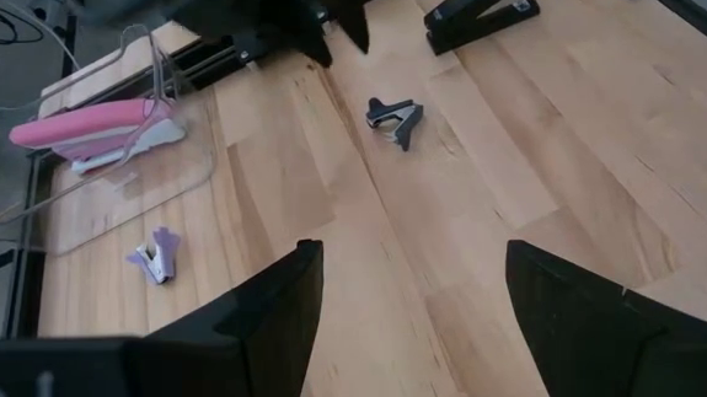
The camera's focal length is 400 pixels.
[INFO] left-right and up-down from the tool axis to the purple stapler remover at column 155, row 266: left by 23.9cm, then down by 15.1cm
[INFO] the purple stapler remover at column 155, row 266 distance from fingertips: 37.8cm
